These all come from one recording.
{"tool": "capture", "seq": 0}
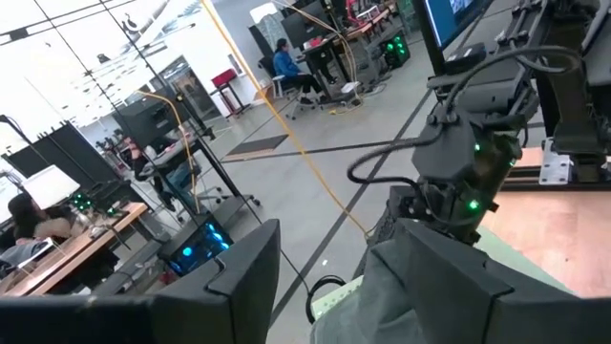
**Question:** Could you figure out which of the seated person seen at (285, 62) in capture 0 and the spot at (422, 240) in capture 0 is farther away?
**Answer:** seated person seen at (285, 62) in capture 0

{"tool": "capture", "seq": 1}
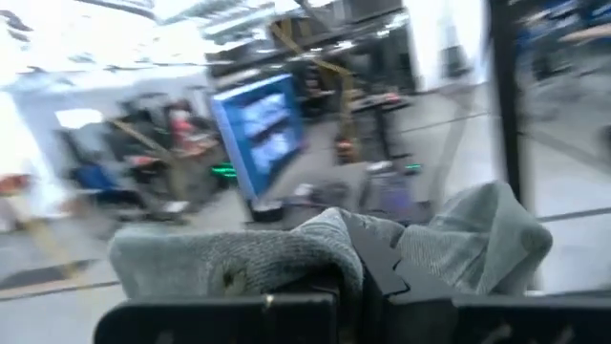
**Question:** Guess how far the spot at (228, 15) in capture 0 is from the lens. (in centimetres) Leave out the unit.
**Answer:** 555

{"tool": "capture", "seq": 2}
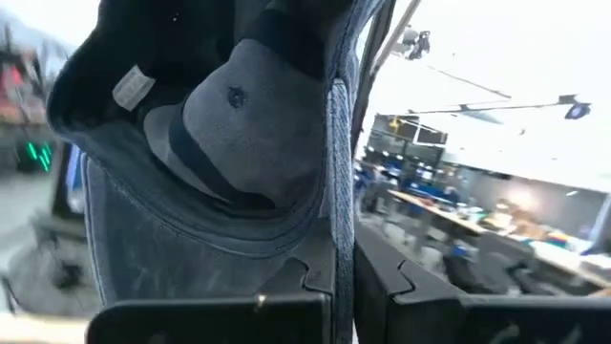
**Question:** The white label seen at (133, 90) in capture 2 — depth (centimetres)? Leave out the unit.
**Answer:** 19

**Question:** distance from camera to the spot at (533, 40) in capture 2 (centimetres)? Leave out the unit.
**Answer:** 367

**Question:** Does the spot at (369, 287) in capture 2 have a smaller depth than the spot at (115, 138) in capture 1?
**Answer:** yes

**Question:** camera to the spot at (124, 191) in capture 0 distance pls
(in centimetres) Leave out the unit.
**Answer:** 271

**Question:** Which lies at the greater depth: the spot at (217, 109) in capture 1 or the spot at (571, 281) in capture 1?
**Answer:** spot at (571, 281) in capture 1

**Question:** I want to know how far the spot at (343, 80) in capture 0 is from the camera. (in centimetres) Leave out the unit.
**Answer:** 518

